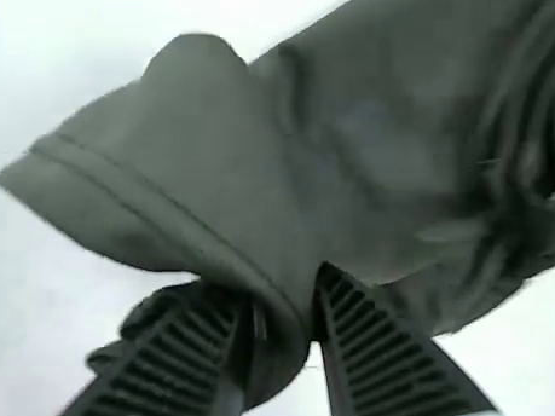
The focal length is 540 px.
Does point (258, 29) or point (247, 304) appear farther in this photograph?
point (258, 29)

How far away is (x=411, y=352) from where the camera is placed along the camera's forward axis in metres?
0.094

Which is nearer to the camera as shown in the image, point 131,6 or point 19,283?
point 131,6

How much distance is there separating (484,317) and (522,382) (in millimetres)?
41

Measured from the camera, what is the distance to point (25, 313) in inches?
11.50

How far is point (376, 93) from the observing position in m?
0.216

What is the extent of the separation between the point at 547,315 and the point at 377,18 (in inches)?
6.10

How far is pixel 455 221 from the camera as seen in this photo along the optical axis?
0.226m

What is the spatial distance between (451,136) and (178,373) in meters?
0.164

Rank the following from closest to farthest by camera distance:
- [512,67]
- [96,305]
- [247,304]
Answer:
[247,304] → [512,67] → [96,305]

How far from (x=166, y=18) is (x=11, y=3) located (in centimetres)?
7.0

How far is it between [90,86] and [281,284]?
0.173 meters

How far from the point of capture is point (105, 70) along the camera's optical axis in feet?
0.817

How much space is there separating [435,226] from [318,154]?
0.059m

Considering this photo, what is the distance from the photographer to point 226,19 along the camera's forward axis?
234mm

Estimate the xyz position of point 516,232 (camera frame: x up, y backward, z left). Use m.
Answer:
(-0.011, -0.225, -0.101)

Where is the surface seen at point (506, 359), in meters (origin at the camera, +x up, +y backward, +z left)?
(-0.072, -0.256, -0.109)

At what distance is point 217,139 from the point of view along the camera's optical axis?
123mm

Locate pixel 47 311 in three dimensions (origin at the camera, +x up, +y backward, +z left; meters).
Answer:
(-0.052, -0.290, 0.116)

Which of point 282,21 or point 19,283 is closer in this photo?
point 282,21

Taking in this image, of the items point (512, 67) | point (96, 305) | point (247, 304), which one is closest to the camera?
point (247, 304)

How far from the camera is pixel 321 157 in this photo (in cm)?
22.0

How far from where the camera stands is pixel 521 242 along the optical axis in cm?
22.6
